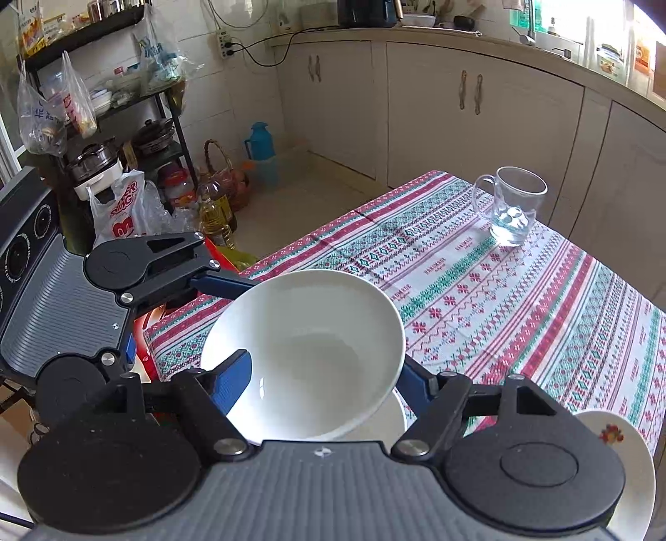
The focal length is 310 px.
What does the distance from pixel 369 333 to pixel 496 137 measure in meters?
0.996

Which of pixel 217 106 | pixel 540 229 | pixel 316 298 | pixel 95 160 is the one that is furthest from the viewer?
pixel 217 106

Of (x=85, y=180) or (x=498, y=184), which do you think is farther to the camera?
(x=85, y=180)

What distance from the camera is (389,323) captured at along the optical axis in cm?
14.8

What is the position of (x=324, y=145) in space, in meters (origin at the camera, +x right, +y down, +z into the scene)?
(0.005, -0.773, 1.599)

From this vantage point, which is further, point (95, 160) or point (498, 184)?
point (95, 160)

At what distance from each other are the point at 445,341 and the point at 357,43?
1.267 meters

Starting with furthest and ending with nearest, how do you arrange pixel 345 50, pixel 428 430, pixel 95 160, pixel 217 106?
pixel 217 106, pixel 345 50, pixel 95 160, pixel 428 430

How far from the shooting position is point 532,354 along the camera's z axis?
28.1cm

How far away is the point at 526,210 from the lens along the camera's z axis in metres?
0.349

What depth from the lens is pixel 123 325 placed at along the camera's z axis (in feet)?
0.453

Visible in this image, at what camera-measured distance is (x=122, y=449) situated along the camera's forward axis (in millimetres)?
48

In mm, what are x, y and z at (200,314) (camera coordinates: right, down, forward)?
(-157, 37, 373)

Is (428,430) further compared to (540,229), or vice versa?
(540,229)

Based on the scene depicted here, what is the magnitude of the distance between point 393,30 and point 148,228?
3.989 feet

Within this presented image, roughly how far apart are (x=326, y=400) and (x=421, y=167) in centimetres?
121.9

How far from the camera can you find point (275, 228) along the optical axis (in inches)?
56.13

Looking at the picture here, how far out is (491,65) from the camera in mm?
665

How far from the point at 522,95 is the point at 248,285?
0.978 m

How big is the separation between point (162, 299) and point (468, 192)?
531 millimetres

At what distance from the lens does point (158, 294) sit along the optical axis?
0.162 m

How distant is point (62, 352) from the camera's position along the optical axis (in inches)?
4.36

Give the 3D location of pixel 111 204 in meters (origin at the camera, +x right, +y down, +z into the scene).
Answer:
(-0.852, -0.327, 1.008)
